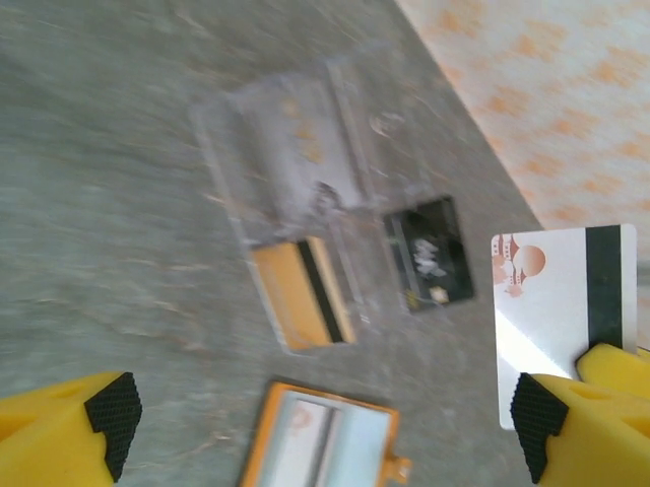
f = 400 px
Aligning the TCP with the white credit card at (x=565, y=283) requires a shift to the right.
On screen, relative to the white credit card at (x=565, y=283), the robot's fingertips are lower.
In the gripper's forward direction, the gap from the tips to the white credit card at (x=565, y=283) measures 6.9 cm.
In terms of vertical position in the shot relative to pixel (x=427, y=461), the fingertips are further up.
